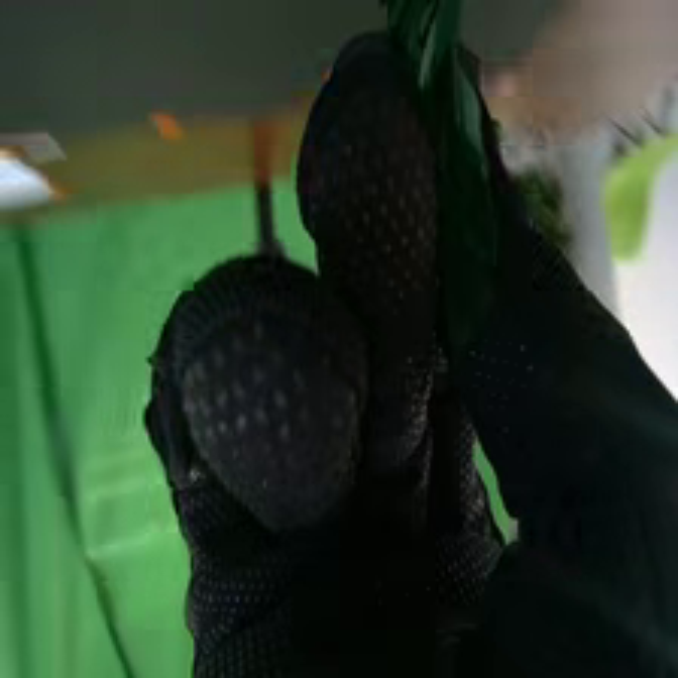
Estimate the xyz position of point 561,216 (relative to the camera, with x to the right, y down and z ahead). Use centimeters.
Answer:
(164.4, -50.8, 254.8)

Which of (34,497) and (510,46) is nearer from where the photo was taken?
(510,46)

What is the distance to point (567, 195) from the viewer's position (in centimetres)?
248.9

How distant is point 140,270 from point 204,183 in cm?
96.0

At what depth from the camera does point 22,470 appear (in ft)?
3.648

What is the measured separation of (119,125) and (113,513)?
3.847 ft

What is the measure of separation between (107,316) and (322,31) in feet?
4.007

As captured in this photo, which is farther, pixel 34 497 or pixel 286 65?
pixel 34 497

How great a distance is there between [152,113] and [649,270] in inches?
117.16

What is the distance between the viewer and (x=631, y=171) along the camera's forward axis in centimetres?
226.3

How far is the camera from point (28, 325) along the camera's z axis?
111.5 cm

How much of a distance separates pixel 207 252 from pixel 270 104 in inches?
39.92

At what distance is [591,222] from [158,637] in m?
2.893

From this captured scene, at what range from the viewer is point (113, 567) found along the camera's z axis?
1.174 m

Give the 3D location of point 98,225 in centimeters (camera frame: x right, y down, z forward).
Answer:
(-83.0, -21.3, 115.3)

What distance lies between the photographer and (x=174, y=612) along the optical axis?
1.231 m

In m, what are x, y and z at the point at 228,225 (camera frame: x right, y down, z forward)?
(-0.403, -0.221, 1.209)

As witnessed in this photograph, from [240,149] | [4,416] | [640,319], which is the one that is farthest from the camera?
[640,319]

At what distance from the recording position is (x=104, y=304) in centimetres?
115.6

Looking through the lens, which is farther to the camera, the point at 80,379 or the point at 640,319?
the point at 640,319

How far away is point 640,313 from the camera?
89.49 inches

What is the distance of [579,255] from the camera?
2511mm

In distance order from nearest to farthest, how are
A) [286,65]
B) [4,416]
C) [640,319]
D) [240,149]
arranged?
[286,65] → [240,149] → [4,416] → [640,319]
